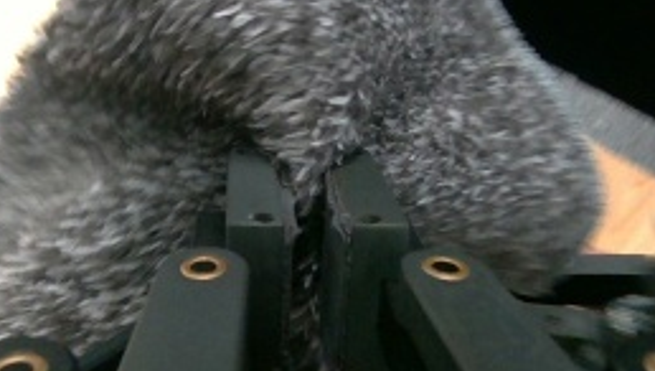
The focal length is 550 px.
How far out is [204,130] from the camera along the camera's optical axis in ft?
0.36

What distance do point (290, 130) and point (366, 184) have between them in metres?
0.02

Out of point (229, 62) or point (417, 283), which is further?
point (229, 62)

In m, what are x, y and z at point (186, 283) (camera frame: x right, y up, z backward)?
(-0.019, -0.013, -0.072)

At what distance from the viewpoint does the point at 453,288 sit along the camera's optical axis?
0.07 meters

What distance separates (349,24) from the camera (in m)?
0.10

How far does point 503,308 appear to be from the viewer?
0.237 ft

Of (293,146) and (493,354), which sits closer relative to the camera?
(493,354)

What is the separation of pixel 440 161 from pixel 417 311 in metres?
0.06

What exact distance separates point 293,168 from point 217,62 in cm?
2.4

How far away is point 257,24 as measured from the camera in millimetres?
99

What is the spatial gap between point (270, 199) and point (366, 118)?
3.0cm

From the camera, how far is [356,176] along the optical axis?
0.324ft

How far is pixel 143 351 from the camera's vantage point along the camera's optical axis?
5.9cm

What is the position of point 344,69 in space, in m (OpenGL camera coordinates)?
(0.003, 0.021, -0.103)

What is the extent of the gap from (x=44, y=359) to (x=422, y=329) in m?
0.05

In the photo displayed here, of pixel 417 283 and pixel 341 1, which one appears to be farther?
pixel 341 1

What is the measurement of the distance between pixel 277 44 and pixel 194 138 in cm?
2.6

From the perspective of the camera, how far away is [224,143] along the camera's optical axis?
11.1cm

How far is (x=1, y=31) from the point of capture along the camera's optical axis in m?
0.37

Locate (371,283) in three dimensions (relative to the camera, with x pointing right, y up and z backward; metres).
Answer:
(0.007, -0.015, -0.087)
